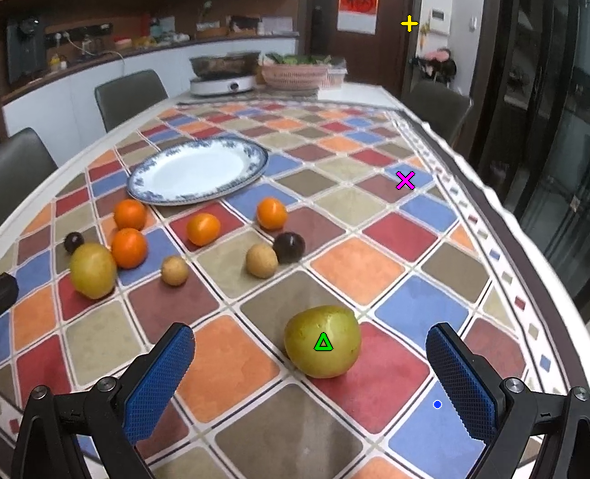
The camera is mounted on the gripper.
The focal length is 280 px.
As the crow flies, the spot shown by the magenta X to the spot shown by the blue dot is 324 millimetres.
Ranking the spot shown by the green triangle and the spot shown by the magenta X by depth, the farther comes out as the spot shown by the magenta X.
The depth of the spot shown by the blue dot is 152 millimetres.
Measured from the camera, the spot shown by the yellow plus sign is 1701 millimetres away.
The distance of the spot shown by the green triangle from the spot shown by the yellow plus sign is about 2604 millimetres.
